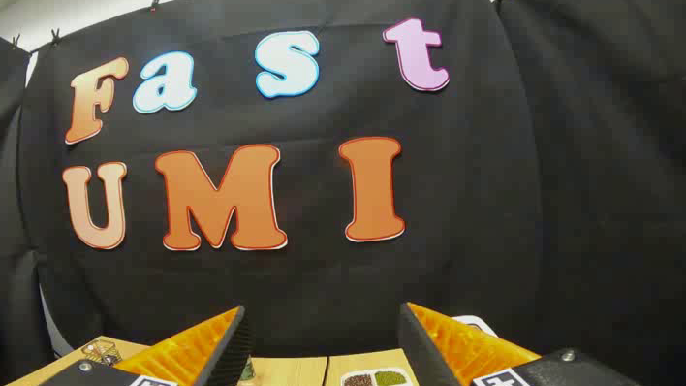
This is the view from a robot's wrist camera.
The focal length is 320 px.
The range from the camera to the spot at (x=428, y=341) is 10.0 cm.
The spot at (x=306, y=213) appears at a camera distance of 80.8 cm.
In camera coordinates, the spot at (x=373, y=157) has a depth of 82.3 cm.
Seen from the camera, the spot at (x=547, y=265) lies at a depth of 84.0 cm.
